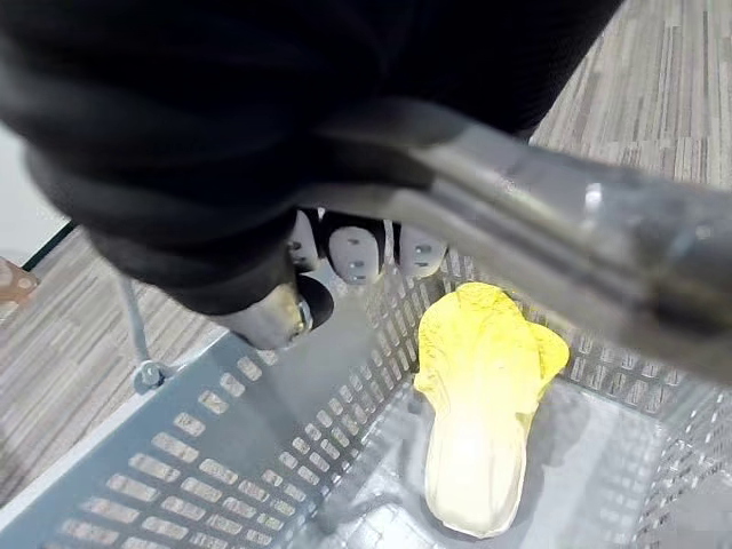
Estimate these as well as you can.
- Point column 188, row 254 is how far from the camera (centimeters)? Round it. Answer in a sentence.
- Point column 188, row 254 lies at roughly 6 cm from the camera.
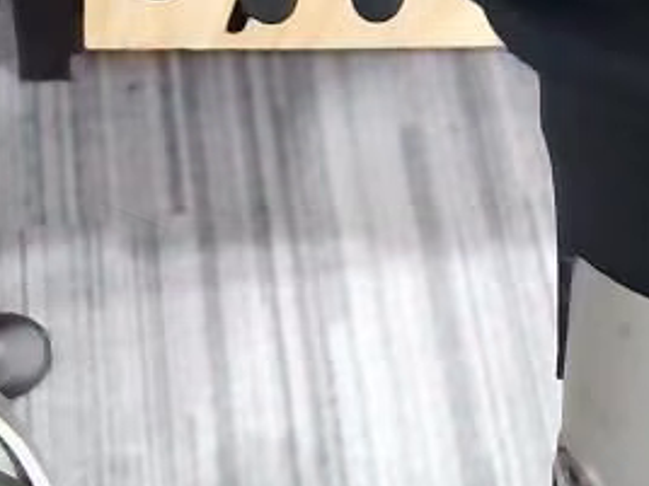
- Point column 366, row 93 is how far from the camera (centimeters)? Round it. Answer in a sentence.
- Point column 366, row 93 lies at roughly 72 cm from the camera.
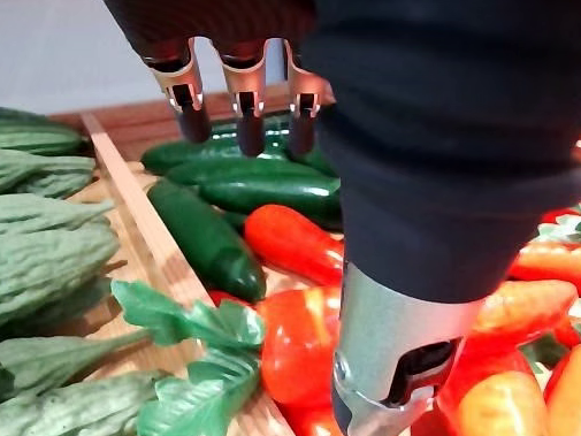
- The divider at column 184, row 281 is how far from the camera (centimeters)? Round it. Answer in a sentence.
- The divider at column 184, row 281 lies at roughly 18 cm from the camera.
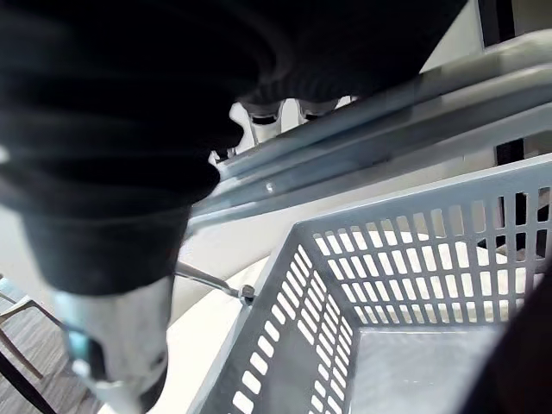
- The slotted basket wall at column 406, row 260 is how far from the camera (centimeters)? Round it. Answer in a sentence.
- The slotted basket wall at column 406, row 260 lies at roughly 26 cm from the camera.
